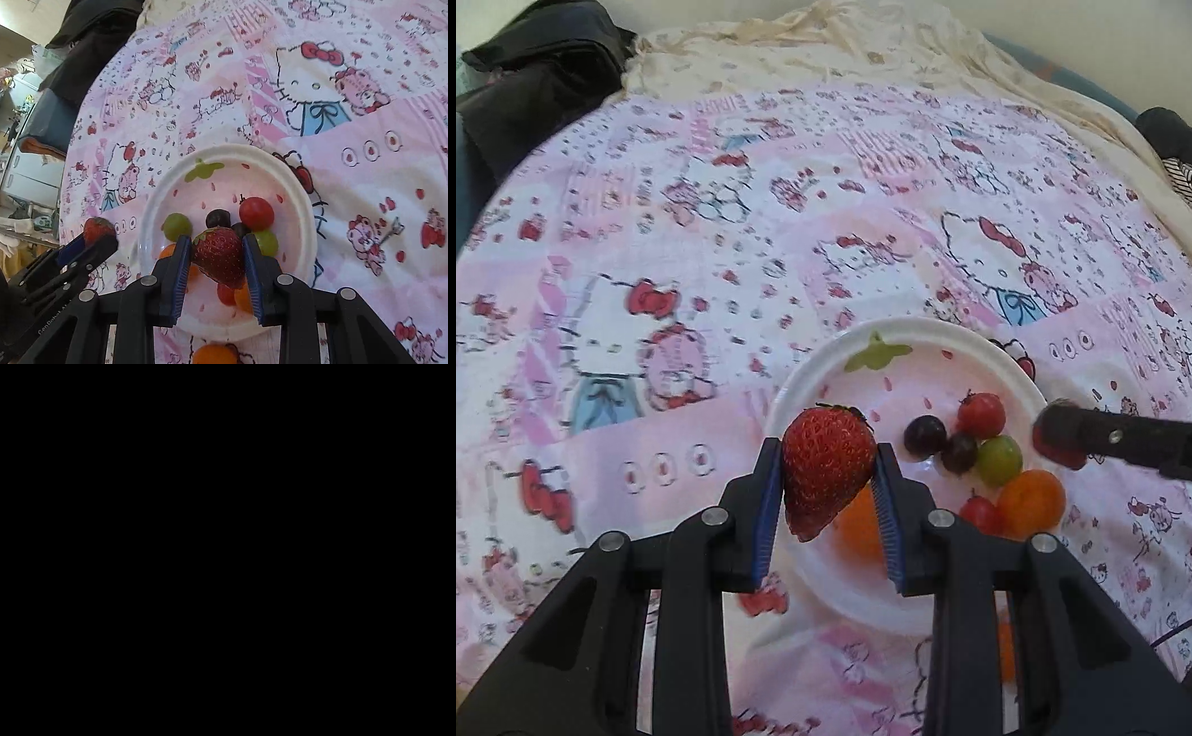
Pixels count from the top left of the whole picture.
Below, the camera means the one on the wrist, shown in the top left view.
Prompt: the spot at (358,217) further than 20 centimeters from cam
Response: nope

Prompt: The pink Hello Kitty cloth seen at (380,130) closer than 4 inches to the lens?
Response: nope

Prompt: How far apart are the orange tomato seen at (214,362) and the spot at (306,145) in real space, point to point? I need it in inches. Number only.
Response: 8.4

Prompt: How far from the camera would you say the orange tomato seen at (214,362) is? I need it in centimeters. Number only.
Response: 14.0

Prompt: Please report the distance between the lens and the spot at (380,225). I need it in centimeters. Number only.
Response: 12.8

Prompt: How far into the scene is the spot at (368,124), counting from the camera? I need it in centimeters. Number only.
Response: 14.9

